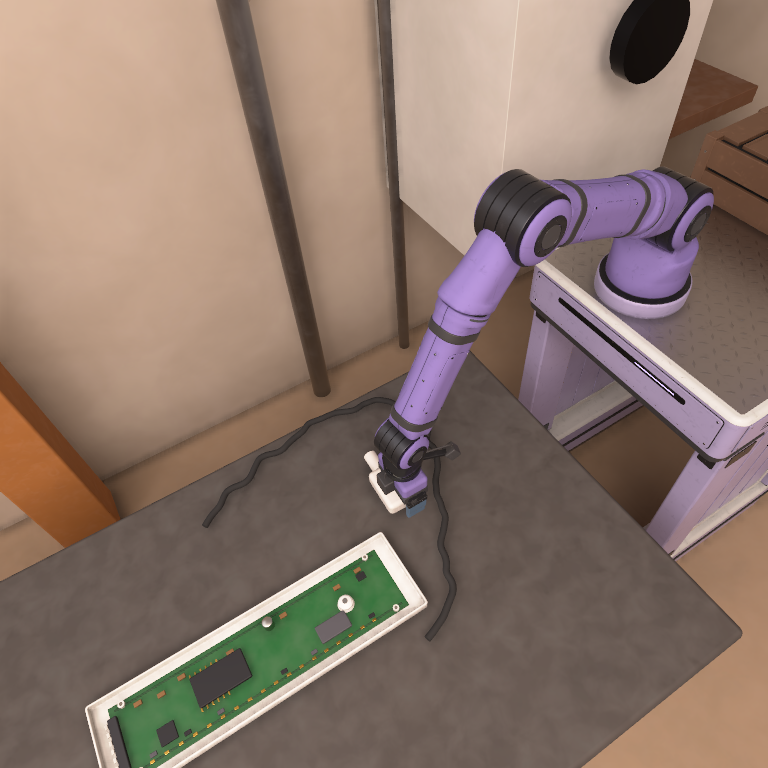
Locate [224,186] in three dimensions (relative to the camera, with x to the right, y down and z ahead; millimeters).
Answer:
(-447, -553, 1690)

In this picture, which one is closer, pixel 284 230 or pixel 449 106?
pixel 449 106

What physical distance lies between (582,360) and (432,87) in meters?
0.878

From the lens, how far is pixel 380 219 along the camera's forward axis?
2076mm

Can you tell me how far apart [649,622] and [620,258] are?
0.695 meters

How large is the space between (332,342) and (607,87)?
130.6 cm

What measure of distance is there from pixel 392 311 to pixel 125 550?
4.808 feet

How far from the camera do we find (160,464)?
7.304ft

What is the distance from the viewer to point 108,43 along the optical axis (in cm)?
132.2

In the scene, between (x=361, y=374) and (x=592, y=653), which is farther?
(x=361, y=374)

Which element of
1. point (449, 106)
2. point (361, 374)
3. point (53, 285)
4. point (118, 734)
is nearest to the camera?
point (118, 734)

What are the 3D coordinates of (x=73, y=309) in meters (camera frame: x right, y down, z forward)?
(-0.872, -0.209, 1.693)

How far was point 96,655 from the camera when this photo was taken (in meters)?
1.112

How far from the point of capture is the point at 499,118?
1.343 meters

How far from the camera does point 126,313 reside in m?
1.791

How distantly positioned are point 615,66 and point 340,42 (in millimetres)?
719

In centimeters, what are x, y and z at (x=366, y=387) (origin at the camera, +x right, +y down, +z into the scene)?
(-6.9, 1.4, 239.3)

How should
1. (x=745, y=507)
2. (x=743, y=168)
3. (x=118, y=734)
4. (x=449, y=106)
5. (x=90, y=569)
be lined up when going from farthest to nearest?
(x=745, y=507)
(x=449, y=106)
(x=743, y=168)
(x=90, y=569)
(x=118, y=734)

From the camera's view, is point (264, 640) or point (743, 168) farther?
point (743, 168)

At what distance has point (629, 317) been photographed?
4.089 feet

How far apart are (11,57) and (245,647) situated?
1.276m

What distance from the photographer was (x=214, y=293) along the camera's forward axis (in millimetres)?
1912

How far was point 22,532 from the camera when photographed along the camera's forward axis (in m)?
2.086
